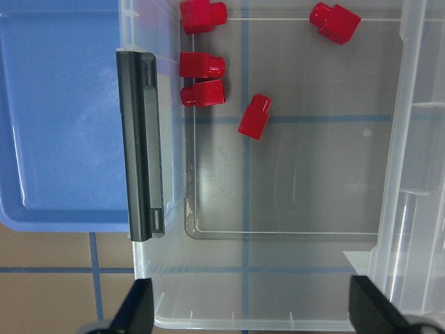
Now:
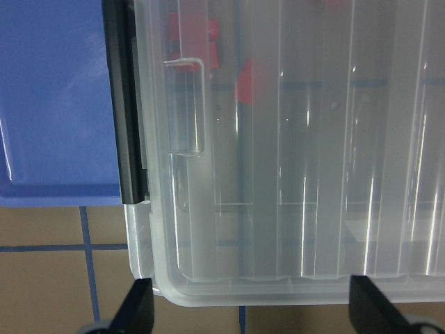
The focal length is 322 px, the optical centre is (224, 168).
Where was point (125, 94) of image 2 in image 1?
[136, 139]
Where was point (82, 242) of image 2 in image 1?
[90, 265]
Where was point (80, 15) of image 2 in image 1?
[94, 51]
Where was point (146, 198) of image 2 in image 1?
[154, 235]
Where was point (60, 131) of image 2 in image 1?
[72, 159]
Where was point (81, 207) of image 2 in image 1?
[90, 233]
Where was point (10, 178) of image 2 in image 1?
[23, 203]
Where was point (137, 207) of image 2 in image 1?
[145, 243]
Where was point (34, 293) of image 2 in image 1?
[43, 314]
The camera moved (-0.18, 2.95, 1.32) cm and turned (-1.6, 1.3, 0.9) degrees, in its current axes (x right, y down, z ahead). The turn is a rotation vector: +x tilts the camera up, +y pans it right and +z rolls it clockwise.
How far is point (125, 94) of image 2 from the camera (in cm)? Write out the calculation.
Match in image 1: (136, 139)
Lens distortion: small
Corrected for the turn = (136, 139) rotated by (1.6, -1.3, -0.9) degrees = (127, 131)
Shift in y = 131 - 94 = 37 px
Pixels from centre = 131 - 168 = -37 px
Depth = (focal length · move down - pixels from centre · move ahead) / shift = (322 · 2.95 - (-37) · 1.32) / 37 = (949.9 - (-48.84)) / 37 = 998.74 / 37 = 27.0 cm
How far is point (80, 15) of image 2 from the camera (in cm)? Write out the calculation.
Match in image 1: (94, 51)
Lens distortion: small
Corrected for the turn = (94, 51) rotated by (1.6, -1.3, -0.9) degrees = (82, 42)
Shift in y = 42 - 15 = 27 px
Pixels from centre = 42 - 168 = -126 px
Depth = (focal length · move down - pixels from centre · move ahead) / shift = (322 · 2.95 - (-126) · 1.32) / 27 = (949.9 - (-166.32)) / 27 = 1116.22 / 27 = 41.3 cm
